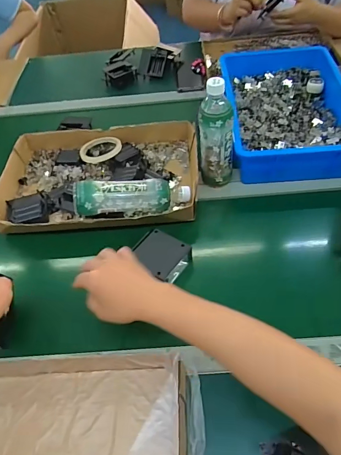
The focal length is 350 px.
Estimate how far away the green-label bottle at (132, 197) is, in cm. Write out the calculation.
Edges: (73, 199), (192, 195)
Physical size ≈ 22.9 cm
Apparent size = √((192 − 73)² + (199 − 195)²) = 119 px
Depth = focal length × physical size ÷ apparent size = 350 × 22.9 ÷ 119 = 67.4 cm
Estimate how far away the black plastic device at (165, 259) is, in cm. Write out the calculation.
Edges: (143, 237), (183, 271)
Physical size ≈ 9.3 cm
Apparent size = √((183 − 143)² + (271 − 237)²) = 52 px
Depth = focal length × physical size ÷ apparent size = 350 × 9.3 ÷ 52 = 62.6 cm
